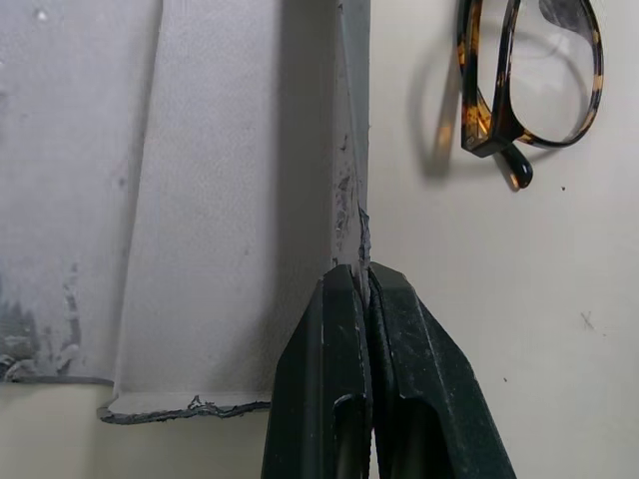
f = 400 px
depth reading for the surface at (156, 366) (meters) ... 0.104
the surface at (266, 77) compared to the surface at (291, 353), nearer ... surface at (291, 353)
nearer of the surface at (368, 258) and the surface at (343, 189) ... surface at (368, 258)
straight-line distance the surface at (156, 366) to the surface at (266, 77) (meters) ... 0.091
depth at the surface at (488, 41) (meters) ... 0.128
